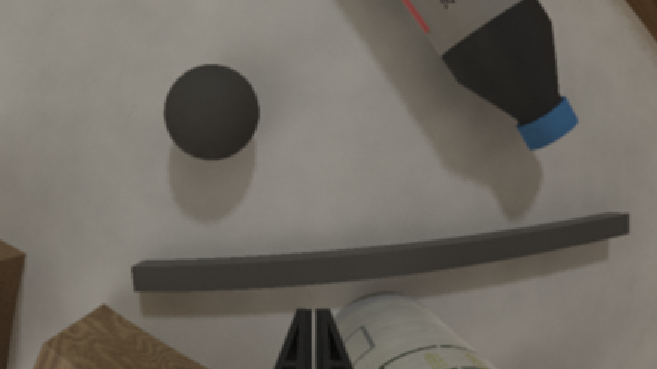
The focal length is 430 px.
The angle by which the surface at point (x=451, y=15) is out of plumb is 33°.
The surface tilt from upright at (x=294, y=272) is 90°.
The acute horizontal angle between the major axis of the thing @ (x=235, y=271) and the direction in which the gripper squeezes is 4°.
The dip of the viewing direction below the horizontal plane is 84°.
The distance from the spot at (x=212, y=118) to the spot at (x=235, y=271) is 3 inches.
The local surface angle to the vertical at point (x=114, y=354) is 0°.
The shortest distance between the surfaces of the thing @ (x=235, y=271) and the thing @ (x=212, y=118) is 2 inches.
